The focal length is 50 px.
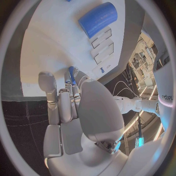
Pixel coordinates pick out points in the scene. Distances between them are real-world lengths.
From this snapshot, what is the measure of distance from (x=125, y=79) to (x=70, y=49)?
0.823 m

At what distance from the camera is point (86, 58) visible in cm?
14.2

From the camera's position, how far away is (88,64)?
175mm

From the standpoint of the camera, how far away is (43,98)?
22.4 centimetres

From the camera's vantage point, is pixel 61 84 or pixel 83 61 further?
pixel 61 84

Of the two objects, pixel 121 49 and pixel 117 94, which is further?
pixel 117 94

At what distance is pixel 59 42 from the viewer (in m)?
0.074

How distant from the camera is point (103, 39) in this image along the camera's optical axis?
93 mm

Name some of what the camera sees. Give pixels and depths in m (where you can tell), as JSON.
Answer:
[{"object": "blue cylinder", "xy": [98, 18]}, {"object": "small blue peg", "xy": [72, 70], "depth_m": 0.126}]

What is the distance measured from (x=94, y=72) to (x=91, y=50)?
114mm

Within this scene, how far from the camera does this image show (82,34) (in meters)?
0.080

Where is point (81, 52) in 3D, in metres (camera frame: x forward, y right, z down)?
(0.118, -0.013, -0.075)

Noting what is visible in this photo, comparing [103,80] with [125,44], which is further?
[103,80]

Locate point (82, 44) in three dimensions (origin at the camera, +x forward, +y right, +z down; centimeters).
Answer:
(10.0, -0.9, -8.2)

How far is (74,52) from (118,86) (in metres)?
0.757

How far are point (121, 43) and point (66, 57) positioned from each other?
0.664 ft

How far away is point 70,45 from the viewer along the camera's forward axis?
0.090 metres

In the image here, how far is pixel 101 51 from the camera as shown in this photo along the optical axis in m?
0.118
